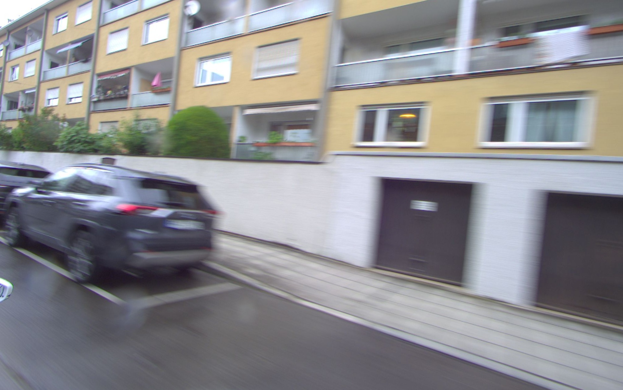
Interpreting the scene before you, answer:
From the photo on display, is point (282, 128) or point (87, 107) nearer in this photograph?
point (282, 128)

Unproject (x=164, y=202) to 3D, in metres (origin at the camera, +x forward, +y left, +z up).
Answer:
(5.49, 2.55, 0.02)

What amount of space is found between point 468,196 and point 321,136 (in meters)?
6.33

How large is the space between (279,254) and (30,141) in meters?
17.5

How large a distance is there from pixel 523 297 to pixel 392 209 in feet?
9.72

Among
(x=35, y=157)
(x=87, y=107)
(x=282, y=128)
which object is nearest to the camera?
(x=282, y=128)

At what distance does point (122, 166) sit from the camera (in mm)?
13044

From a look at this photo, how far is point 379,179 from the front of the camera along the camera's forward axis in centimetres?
735

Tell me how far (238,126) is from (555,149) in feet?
38.4

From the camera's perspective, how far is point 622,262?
5.36m

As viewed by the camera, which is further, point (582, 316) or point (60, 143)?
point (60, 143)

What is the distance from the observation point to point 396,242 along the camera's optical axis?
7.32 metres

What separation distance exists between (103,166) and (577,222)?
52.8 feet

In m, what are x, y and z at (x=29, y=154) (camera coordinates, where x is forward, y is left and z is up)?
(18.31, 16.23, 2.72)

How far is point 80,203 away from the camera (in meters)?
4.83

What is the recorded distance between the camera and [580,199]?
566 cm

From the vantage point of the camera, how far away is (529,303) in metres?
5.97

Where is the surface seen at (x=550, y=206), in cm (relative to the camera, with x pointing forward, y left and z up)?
(592, -439, -5)

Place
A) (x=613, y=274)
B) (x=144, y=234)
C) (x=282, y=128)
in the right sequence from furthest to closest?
(x=282, y=128)
(x=613, y=274)
(x=144, y=234)

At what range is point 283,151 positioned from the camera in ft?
42.5

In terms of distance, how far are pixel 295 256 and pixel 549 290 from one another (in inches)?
205

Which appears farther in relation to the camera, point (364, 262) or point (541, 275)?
point (364, 262)

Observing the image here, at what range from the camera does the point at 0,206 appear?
7.21 meters
